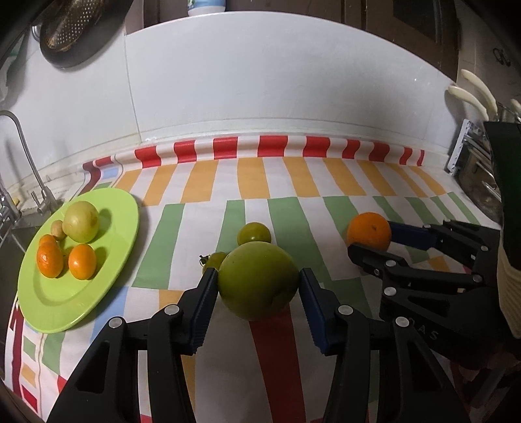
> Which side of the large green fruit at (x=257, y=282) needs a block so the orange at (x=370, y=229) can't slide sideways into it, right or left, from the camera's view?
right
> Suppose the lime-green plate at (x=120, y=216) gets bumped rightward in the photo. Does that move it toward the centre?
yes
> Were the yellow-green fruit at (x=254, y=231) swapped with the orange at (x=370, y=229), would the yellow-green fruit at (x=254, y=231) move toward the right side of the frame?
yes
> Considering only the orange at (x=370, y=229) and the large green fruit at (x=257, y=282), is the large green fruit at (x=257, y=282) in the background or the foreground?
the foreground
